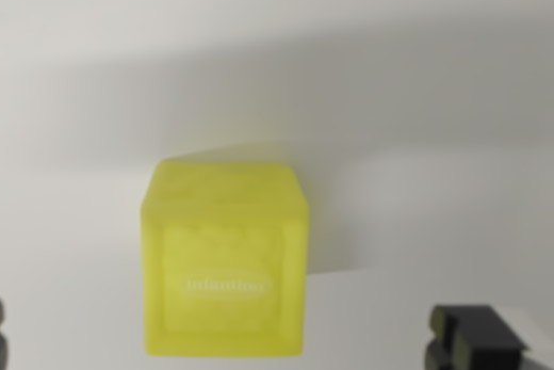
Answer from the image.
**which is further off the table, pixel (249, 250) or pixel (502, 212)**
Pixel (249, 250).

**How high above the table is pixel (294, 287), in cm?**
Roughly 5.1cm.

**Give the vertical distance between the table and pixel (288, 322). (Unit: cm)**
Roughly 5.2cm.

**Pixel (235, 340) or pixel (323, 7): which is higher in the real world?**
Pixel (235, 340).

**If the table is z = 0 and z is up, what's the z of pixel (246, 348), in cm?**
Roughly 5.2cm.

